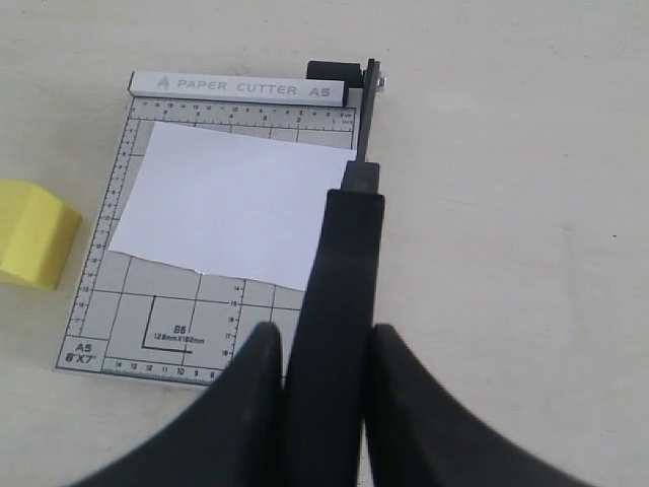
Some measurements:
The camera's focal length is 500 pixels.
Input: Nearer to the end effector: the paper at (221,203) or the yellow cube?
Output: paper
